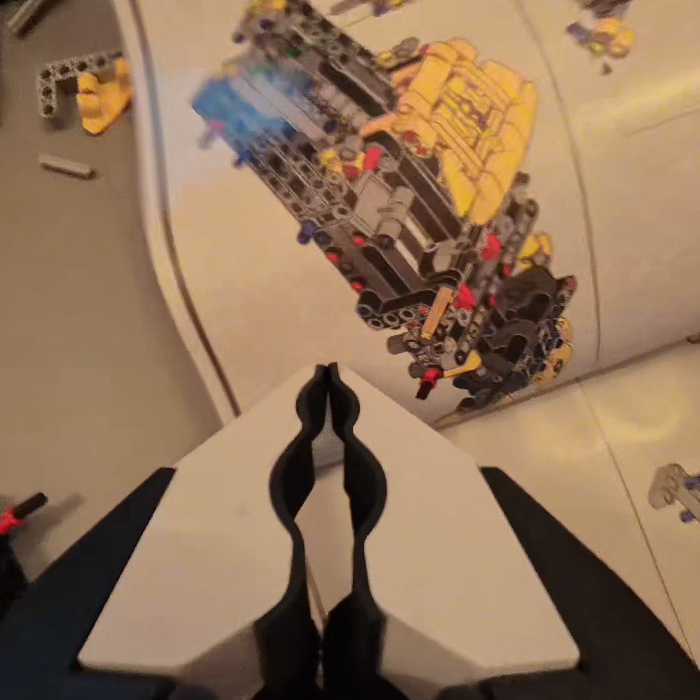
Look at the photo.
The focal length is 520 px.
Now determine: the curled page at (x=687, y=221) or the surface at (x=630, y=399), which is farther from the camera?
Answer: the surface at (x=630, y=399)
Now determine: the flat page at (x=586, y=475) or the surface at (x=172, y=596), which is farther from the camera?
Answer: the flat page at (x=586, y=475)
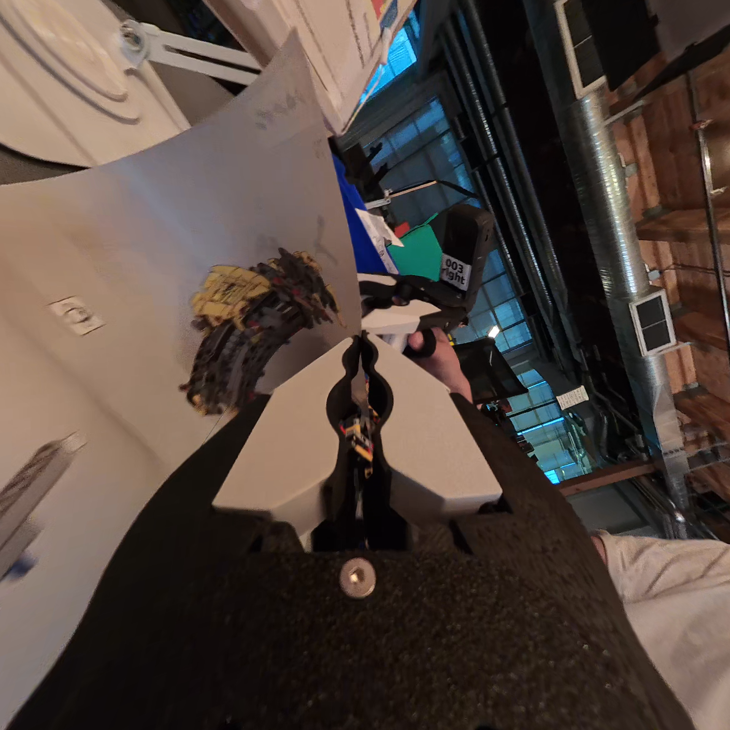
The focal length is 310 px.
Now determine: the surface at (x=180, y=291) or the surface at (x=660, y=289), which is farther from the camera?
Answer: the surface at (x=660, y=289)
Now determine: the single page at (x=178, y=245) or the surface at (x=729, y=461), which is farther from the camera?
Answer: the surface at (x=729, y=461)
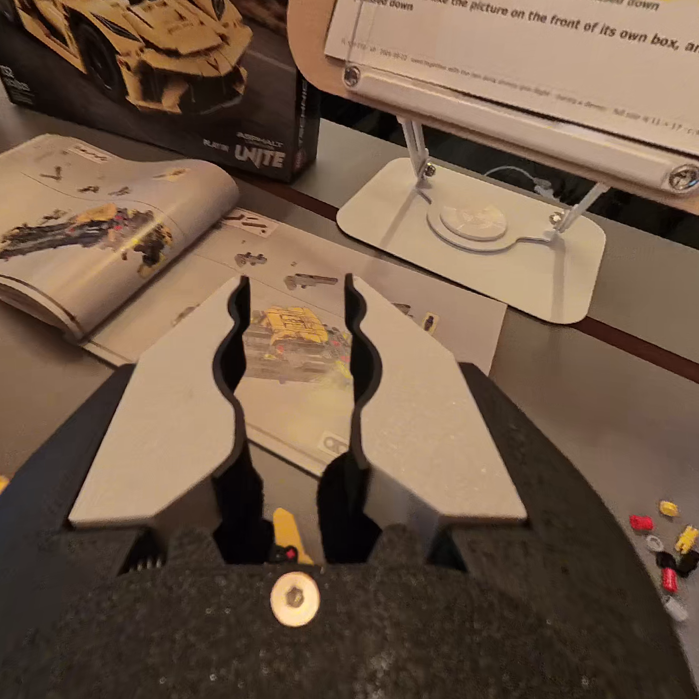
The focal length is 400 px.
Now determine: the white stand at (x=472, y=237) or the surface at (x=423, y=310), which is farther from the camera?
Answer: the white stand at (x=472, y=237)
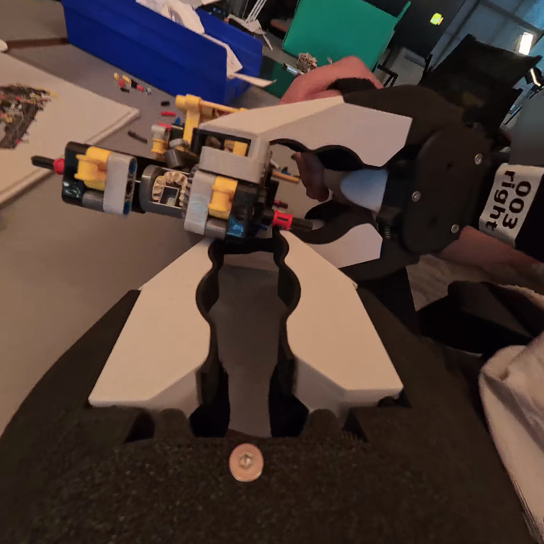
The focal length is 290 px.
Now determine: the blue bin at (x=146, y=34) or the surface at (x=510, y=216), which is farther from the camera?
Answer: the blue bin at (x=146, y=34)
